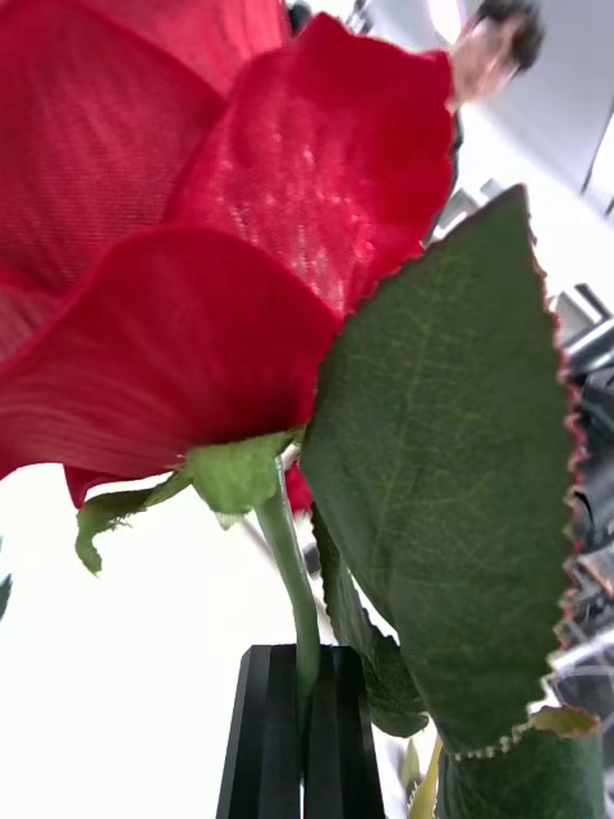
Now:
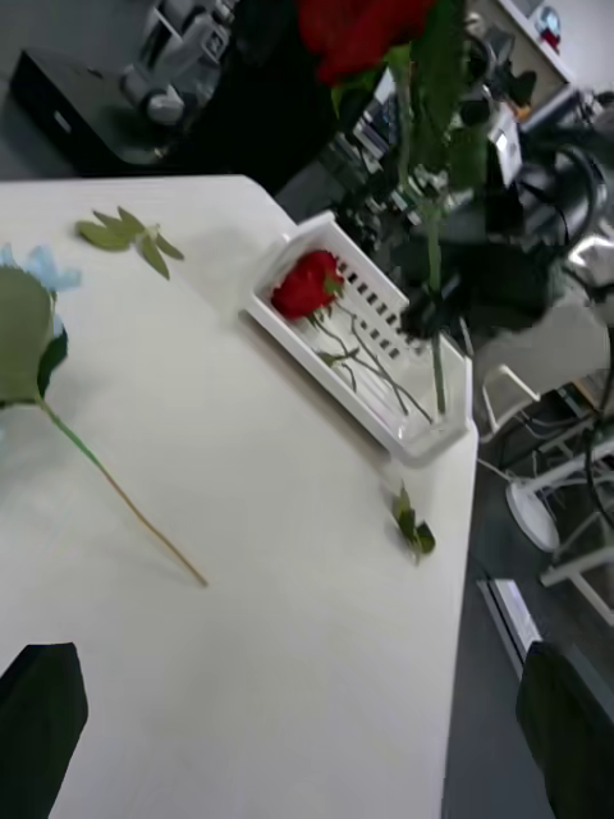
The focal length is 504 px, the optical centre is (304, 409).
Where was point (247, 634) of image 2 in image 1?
out of view
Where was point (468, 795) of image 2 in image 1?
out of view
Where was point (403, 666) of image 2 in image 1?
out of view
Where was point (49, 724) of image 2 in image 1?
on the gripper
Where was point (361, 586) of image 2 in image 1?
out of view
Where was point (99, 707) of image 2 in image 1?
out of view
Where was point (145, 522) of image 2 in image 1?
out of view
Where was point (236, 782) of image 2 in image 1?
out of view
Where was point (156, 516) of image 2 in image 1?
out of view
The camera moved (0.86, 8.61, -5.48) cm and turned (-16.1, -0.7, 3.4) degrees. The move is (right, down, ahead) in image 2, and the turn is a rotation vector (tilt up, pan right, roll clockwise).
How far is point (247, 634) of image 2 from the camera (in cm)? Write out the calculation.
Match in image 1: out of view, so can't triangulate
Estimated depth ≈ 41.2 cm
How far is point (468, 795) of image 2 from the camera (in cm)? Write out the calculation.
Match in image 1: out of view, so can't triangulate
Estimated depth ≈ 152.1 cm
